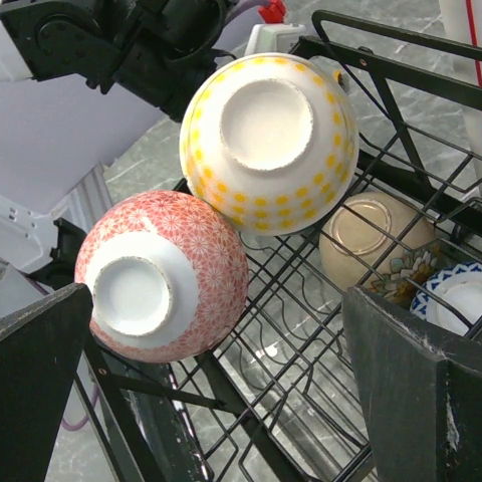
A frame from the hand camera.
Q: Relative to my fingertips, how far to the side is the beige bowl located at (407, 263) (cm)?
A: 16.3cm right
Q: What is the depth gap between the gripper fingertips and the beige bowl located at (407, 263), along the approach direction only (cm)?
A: approx. 15.6cm
